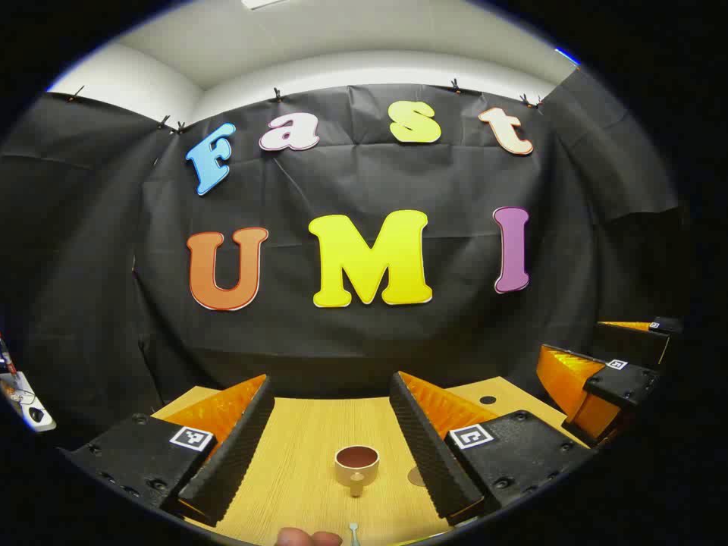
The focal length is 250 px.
1. Which one is deeper in the image, the black cloth wall at pixel (338, 327) or the spot at (276, 438)?
the black cloth wall at pixel (338, 327)
2. Quick one: depth of the spot at (351, 221)?
Roughly 62.7 cm from the viewpoint.
3. Verify: the desktop at pixel (307, 454) has smaller depth from the camera than the spot at (544, 263). Yes or no?
Yes
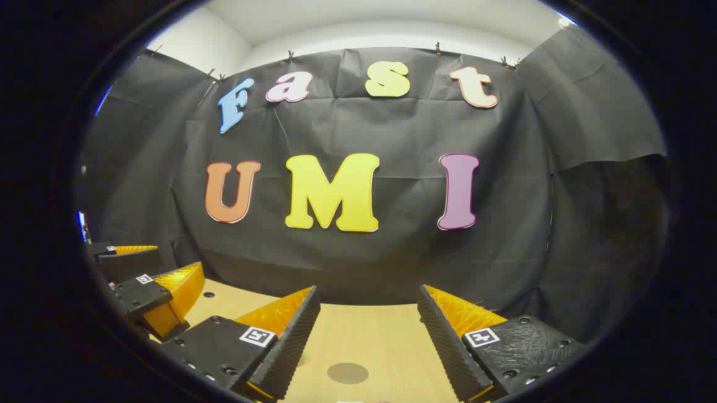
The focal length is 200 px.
4. Quick one: depth of the spot at (243, 268)?
Roughly 68.2 cm from the viewpoint.
5. Verify: the spot at (511, 115) has smaller depth from the camera than the spot at (268, 71). Yes or no?
Yes
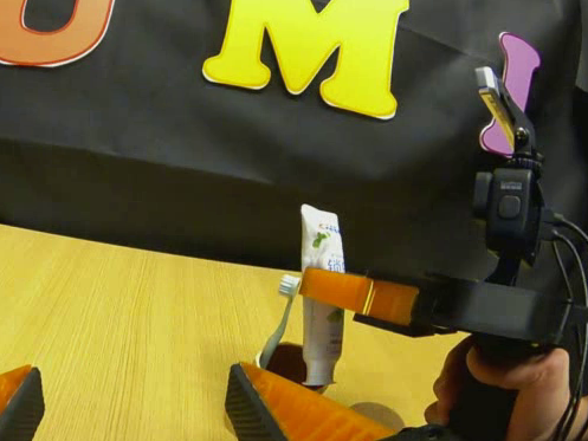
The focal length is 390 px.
6. Quick one: depth of the spot at (160, 219)?
Roughly 61.7 cm from the viewpoint.
7. Verify: the wooden table at pixel (52, 341) has smaller depth from the camera than the spot at (233, 407). Yes or no?
No
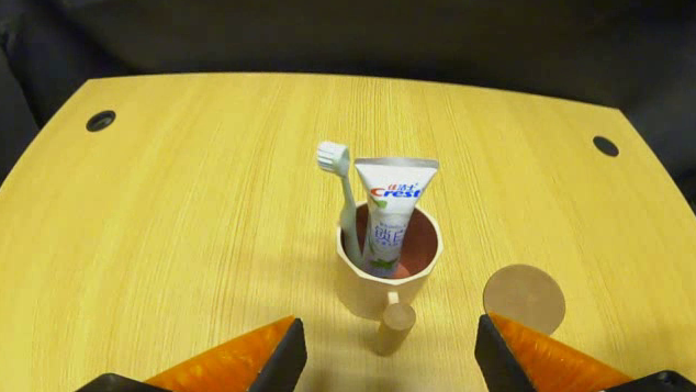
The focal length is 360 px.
8. Quick one: depth of the wooden desktop at pixel (160, 241)?
Roughly 32.8 cm from the viewpoint.
9. Verify: the white toothpaste tube at pixel (392, 213) has smaller depth from the camera than the round brown coaster at pixel (525, 298). Yes or no?
Yes
